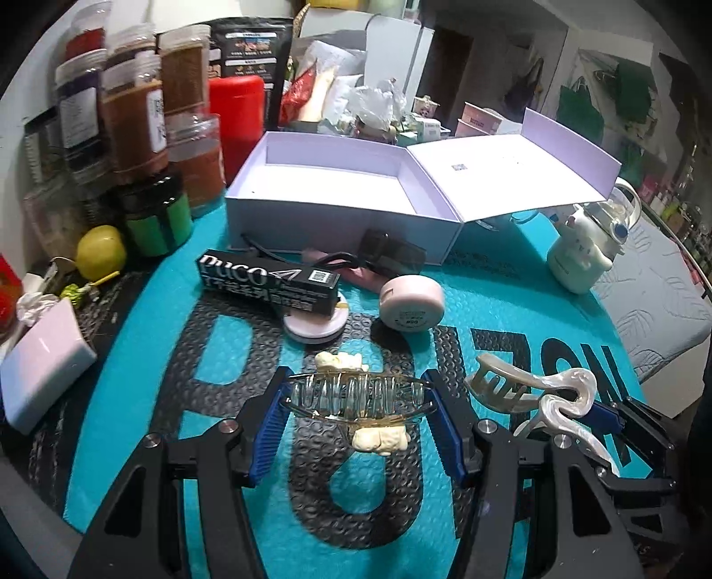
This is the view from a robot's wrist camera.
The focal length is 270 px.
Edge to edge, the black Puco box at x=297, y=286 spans 30 millimetres.
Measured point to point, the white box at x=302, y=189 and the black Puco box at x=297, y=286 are 205 millimetres apart.
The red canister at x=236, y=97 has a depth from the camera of 241 millimetres.
